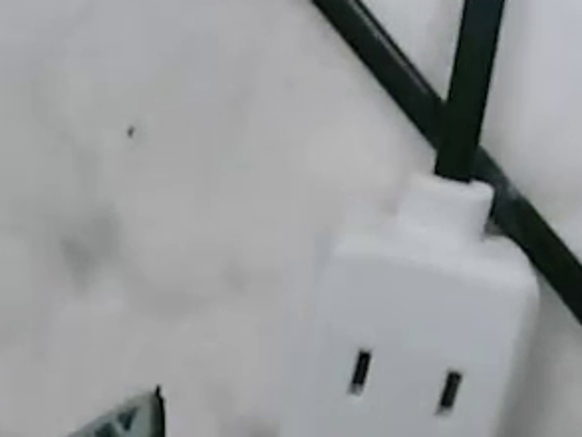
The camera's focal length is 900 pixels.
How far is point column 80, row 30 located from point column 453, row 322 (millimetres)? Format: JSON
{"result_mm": 63}

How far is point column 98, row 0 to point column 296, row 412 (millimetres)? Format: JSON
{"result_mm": 63}

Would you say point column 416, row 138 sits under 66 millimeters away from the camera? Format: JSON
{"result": false}

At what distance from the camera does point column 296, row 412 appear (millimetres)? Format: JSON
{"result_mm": 128}

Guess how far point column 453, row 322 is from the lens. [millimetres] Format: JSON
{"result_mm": 122}

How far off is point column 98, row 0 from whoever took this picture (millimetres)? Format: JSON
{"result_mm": 119}

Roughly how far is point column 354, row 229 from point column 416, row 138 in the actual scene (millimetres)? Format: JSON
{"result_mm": 15}

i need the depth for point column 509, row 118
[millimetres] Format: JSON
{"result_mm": 123}

